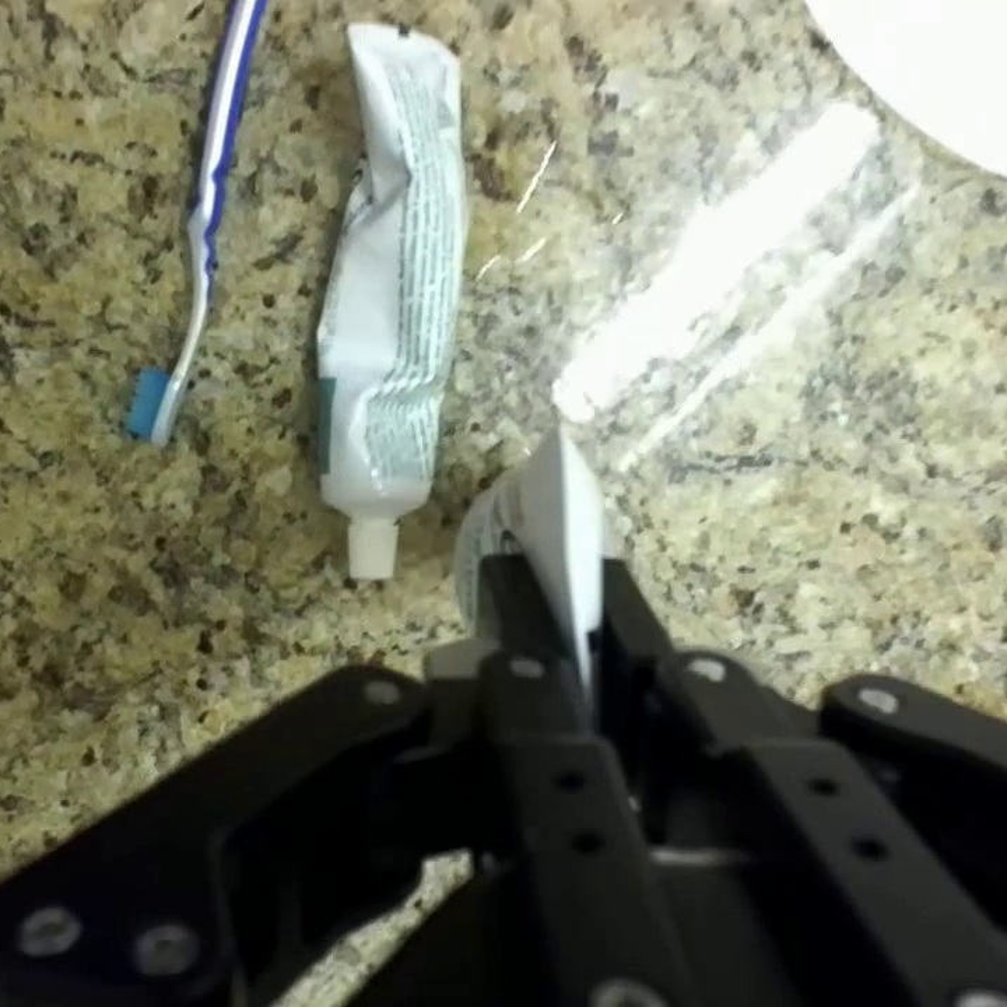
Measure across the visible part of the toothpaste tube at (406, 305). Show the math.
Physical size ≈ 4.2 cm
Endpoints: (327, 297), (455, 310)
Size in the image = √((455 - 327)² + (310 - 297)²) = 129 px
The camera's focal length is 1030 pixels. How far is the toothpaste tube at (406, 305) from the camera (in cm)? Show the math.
Depth = focal length · physical size / size in the image = 1030 · 4.2 / 129 = 33.5 cm
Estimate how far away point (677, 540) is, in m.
0.356
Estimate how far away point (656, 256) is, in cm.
33.6
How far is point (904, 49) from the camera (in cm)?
32.0
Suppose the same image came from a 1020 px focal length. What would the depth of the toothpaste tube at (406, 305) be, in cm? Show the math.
Depth = focal length · physical size / size in the image = 1020 · 4.2 / 129 = 33.2 cm
